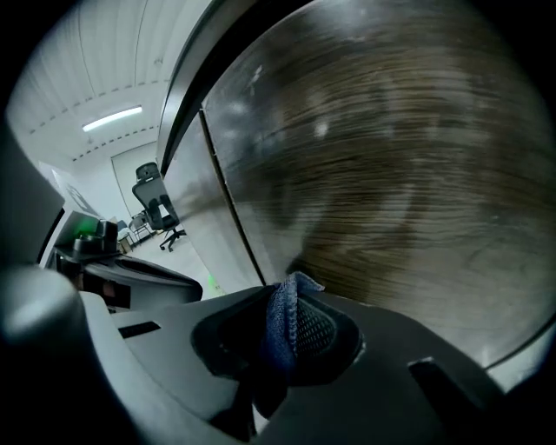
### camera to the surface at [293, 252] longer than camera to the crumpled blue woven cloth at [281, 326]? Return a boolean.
True

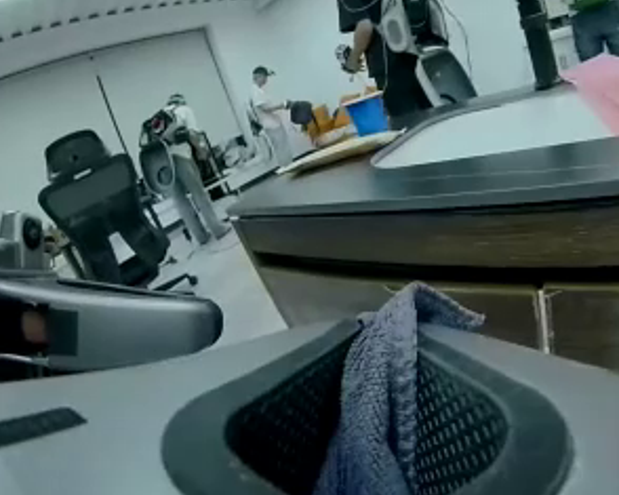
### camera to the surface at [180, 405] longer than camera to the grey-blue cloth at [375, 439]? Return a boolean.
False

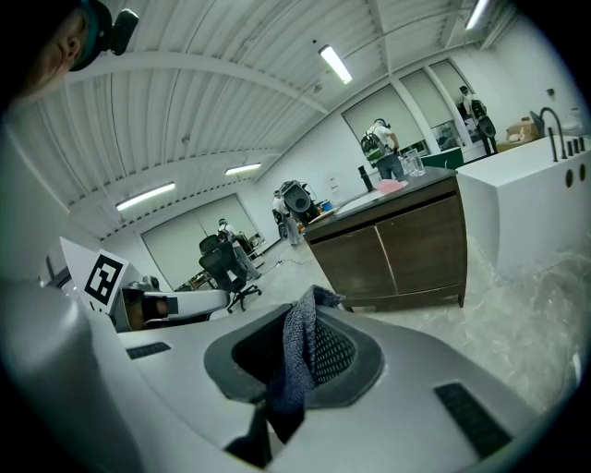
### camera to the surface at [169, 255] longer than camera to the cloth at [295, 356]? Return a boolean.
True

